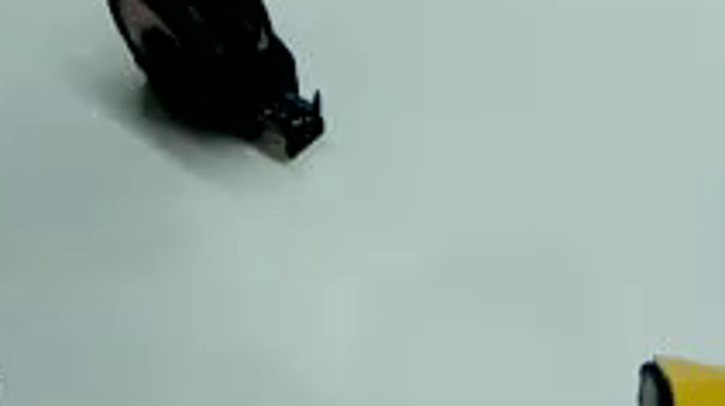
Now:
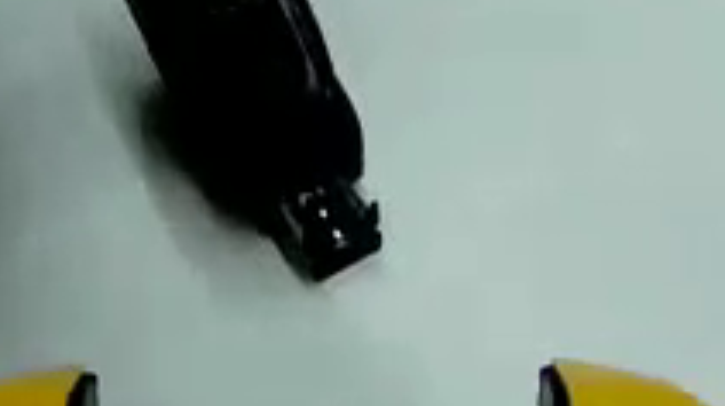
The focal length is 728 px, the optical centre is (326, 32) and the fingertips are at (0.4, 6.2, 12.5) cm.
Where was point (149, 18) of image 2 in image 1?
[132, 27]
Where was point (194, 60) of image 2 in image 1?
[173, 46]
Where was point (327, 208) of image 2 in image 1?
[284, 112]
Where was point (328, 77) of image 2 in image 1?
[271, 37]
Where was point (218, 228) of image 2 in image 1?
[207, 147]
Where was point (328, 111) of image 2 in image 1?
[274, 46]
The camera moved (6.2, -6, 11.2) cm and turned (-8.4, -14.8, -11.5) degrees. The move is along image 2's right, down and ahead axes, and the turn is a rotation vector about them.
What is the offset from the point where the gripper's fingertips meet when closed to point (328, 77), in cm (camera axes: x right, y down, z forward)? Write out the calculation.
Same point in image 1: (271, 37)
Lens distortion: small
Without the rotation = (271, 37) rotated by (8.4, 14.8, 11.5) degrees = (471, -63)
Disparity in x = 471 − 328 = 143 px
Pixels from centre = 471 − 326 = 145 px
Depth = (focal length × move right − pixels from centre × move ahead) ÷ disparity = (728 × 6.2 − 145 × 11.2) ÷ 143 = (4513.6 − 1624) ÷ 143 = 2889.6 ÷ 143 = 20.2 cm
Right of the camera = (x − centre x) × depth ÷ focal length = (328 − 326) × 20.2 ÷ 728 = 0.1 cm
Down from the camera = (y − centre y) × depth ÷ focal length = (77 − 32) × 20.2 ÷ 728 = 1.2 cm
From the fingertips = (right, down, depth) − fingertips = (0.1, 1.2, 20.2) − (0.4, 6.2, 12.5) = (-0.3, -5.0, 7.7) cm
Is that point where the fingertips would close? no
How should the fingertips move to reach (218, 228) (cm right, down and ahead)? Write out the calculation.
Same point in image 1: (207, 147)
Lens distortion: small
Without the rotation = (207, 147) rotated by (8.4, 14.8, 11.5) degrees = (386, 32)
Disparity in y = 32 − 228 = -196 px
Pixels from centre = 32 − 32 = 0 px
Depth = (focal length × move down − pixels from centre × move ahead) ÷ disparity = (728 × (-6) − 0 × 11.2) ÷ (-196) = (-4368 − 0) ÷ (-196) = -4368 ÷ (-196) = 22.3 cm
Right of the camera ≈ -3.4 cm
Down from the camera ≈ 6.2 cm
From the fingertips = (right, down, depth) − fingertips = (-3.4, 6.2, 22.3) − (0.4, 6.2, 12.5) = (-3.8, 0.0, 9.8) cm
Is that point where the fingertips would close? no
